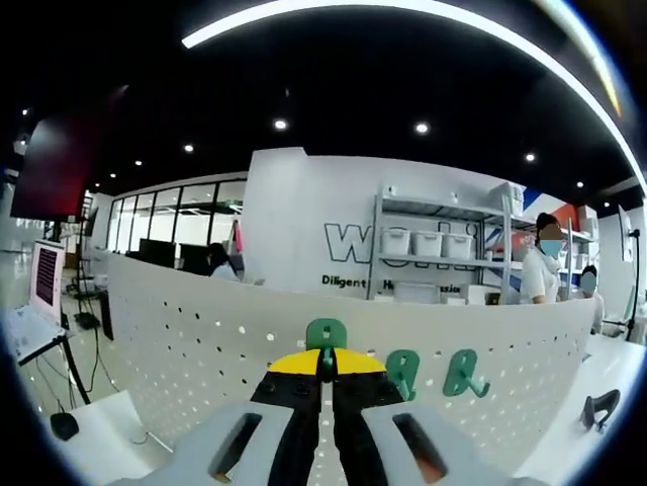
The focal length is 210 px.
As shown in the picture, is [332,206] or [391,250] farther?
[332,206]

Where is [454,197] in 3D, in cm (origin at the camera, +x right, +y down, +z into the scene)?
(132.6, -54.8, 189.6)

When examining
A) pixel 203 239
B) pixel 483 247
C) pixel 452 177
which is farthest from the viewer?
pixel 203 239

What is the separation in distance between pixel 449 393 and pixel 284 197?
8.598 feet

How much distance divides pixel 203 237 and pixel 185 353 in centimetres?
392.7

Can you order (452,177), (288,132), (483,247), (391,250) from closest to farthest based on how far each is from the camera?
(391,250), (483,247), (452,177), (288,132)

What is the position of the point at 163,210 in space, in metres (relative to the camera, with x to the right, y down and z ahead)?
(-3.690, -0.914, 3.729)

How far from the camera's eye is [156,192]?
3.816 m

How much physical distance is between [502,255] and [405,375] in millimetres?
2647

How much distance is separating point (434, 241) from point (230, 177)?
342.5cm

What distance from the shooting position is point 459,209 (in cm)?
195.8

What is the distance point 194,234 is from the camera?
137.95 inches

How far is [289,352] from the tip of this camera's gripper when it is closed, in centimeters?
5.1

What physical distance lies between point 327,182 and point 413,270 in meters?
1.525

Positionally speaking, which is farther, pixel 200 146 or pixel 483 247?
pixel 200 146

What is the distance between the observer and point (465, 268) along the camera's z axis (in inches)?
90.05

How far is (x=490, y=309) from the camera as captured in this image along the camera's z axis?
0.126 m

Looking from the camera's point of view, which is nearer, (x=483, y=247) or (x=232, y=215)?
(x=483, y=247)

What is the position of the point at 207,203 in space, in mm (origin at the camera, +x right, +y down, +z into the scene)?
(-2238, -894, 3509)

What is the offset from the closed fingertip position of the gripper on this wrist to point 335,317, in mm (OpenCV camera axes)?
(-6, -8, 18)

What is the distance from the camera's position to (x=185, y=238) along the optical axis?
353.3cm

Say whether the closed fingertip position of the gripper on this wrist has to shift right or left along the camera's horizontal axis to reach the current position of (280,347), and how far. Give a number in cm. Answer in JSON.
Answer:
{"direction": "left", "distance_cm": 4.7}

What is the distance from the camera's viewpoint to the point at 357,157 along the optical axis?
2.621 m

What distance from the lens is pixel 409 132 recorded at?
2324 mm

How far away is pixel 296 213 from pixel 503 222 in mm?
2507

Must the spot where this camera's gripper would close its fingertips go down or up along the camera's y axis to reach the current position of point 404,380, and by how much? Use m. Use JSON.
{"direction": "down", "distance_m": 0.043}

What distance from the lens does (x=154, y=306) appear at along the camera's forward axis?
17.9 centimetres
